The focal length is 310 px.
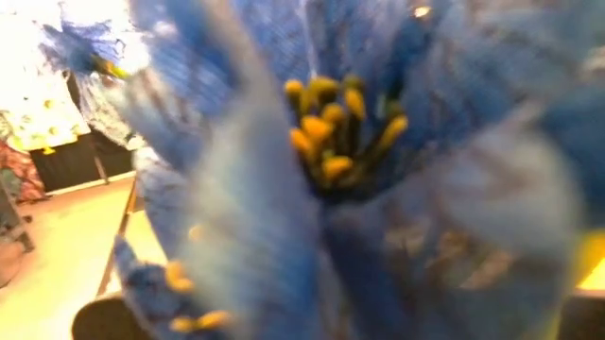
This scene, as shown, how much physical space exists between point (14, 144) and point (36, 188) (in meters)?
0.585

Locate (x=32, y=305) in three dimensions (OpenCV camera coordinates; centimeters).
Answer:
(-174.9, 85.3, 194.8)

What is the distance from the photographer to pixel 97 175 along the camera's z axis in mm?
4208

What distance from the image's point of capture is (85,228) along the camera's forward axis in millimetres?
2952

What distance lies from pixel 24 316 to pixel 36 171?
8.919 feet

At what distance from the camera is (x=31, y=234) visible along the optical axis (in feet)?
9.687

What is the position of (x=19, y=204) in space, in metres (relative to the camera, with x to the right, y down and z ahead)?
(-3.560, 0.396, 3.778)

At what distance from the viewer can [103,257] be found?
2.398 m

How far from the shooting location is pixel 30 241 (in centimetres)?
271.6

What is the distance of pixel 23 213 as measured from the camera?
3.544 m

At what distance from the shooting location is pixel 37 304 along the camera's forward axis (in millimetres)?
1951

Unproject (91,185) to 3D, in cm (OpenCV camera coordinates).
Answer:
(-294.5, 17.7, 417.9)

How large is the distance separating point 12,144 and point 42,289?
253.7 centimetres

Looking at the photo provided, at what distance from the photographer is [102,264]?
2.295m

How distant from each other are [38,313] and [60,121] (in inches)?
111.78

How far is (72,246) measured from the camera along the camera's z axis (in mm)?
2638

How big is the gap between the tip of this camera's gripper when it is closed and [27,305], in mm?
2722

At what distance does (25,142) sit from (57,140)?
0.979 feet

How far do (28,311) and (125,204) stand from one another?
1560 millimetres
